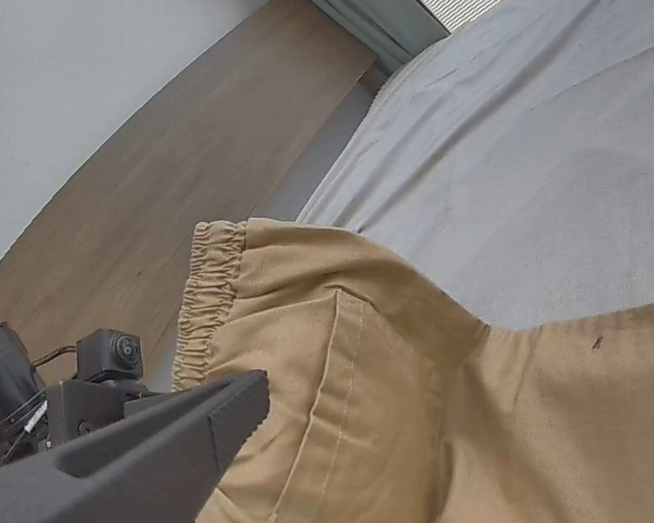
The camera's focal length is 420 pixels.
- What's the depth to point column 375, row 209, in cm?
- 70.5 cm
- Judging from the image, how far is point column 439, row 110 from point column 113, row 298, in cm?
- 79.7 cm
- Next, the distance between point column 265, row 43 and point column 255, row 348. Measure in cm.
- 121.2 cm
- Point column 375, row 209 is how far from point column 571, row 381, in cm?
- 51.2 cm
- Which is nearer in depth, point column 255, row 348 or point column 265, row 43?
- point column 255, row 348
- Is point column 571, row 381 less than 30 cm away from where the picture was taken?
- yes
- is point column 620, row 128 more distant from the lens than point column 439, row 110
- no
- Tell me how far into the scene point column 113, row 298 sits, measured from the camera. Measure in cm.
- 94.7 cm
